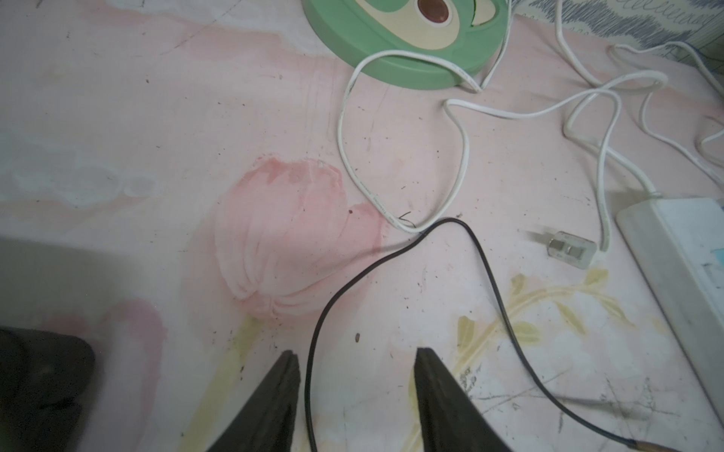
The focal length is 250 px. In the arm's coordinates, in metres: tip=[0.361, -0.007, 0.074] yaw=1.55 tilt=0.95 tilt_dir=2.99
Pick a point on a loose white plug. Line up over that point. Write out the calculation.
Loose white plug: pixel (568, 251)
Going straight down, the gripper lands at: (340, 362)
Gap right in the image ≈ 0.175 m
Gap up in the image ≈ 0.071 m
Image right, in the arm's axes = (cos(yaw), sin(yaw)) = (cos(1.55), sin(1.55)) = (0.021, 1.000)
Image up, in the arm's axes = (-sin(yaw), cos(yaw)) = (-1.000, 0.021)
Move = gap right · image right + gap up · image up = 0.175 · (0.021, 1.000) + 0.071 · (-1.000, 0.021) = (-0.067, 0.176) m
Target = tip + move = (0.361, -0.007) + (-0.067, 0.176) = (0.294, 0.169) m
Distance to move = √((-0.067)² + 0.176²) = 0.188 m
Lined up to begin with (within 0.02 m)? 0.188 ≥ 0.02, so no
